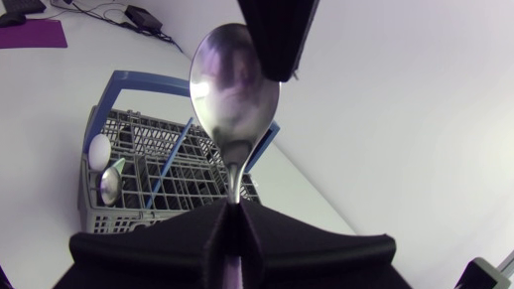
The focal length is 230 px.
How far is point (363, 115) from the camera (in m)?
0.631
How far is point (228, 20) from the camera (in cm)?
83.0
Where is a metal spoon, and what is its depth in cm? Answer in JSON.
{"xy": [233, 85], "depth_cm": 10.8}
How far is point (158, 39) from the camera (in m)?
0.936
